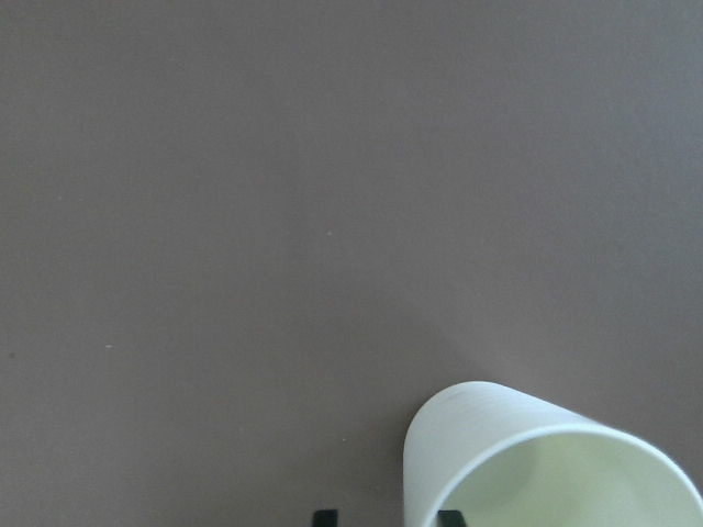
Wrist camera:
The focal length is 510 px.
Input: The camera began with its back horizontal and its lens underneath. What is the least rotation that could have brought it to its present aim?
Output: 2°
